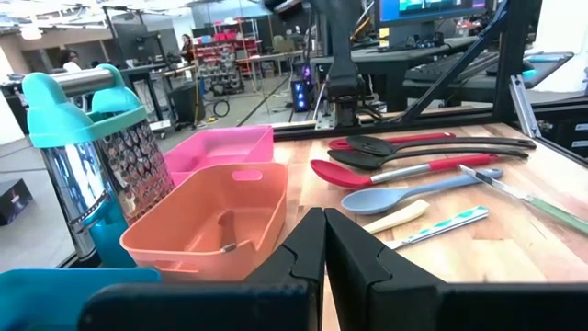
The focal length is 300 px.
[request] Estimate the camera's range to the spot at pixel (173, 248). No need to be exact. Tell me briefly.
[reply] 39 centimeters or so.
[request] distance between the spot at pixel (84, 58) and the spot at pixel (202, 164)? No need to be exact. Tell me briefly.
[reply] Around 434 centimeters.
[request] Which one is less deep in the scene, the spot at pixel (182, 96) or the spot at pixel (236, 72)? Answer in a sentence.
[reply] The nearer one is the spot at pixel (182, 96).
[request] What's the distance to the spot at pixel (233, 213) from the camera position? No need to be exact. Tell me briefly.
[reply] 47 centimeters or so.
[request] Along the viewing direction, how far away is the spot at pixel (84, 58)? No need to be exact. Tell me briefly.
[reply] Looks like 388 centimeters.
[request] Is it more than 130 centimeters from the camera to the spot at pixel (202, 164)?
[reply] No.
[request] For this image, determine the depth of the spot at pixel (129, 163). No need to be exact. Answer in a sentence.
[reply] It's 34 centimeters away.
